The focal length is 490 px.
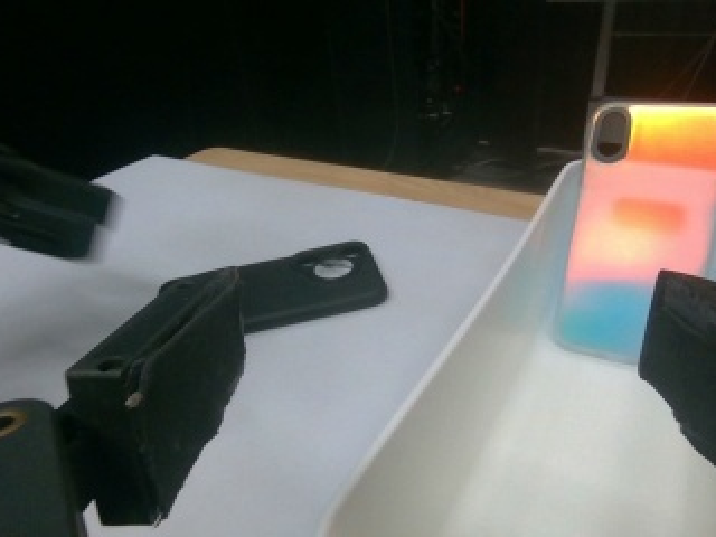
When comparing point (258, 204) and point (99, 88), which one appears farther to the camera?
point (99, 88)

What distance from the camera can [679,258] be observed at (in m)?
0.255

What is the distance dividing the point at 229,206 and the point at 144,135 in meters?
1.022

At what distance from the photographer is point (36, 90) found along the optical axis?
1.108 meters

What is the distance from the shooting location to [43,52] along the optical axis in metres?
1.106

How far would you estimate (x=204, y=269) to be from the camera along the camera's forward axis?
1.352 feet

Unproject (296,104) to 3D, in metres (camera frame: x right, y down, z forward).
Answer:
(-0.200, -0.542, 1.617)

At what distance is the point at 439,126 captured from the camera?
6.179 ft

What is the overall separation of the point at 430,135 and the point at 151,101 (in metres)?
0.971

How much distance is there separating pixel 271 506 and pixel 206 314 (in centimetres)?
17.8

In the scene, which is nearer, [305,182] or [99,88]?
[305,182]

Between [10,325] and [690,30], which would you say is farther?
[690,30]

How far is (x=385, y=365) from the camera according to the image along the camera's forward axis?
294 mm

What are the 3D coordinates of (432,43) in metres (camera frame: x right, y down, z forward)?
(0.301, -0.897, 1.913)

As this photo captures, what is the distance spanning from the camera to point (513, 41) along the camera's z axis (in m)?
1.673

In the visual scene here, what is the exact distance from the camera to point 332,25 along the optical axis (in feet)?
4.702

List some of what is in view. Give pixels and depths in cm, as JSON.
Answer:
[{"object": "long white tray", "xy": [446, 379], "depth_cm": 16.4}, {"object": "iridescent phone case", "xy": [654, 224], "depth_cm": 25.8}]

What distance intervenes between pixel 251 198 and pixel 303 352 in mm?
258
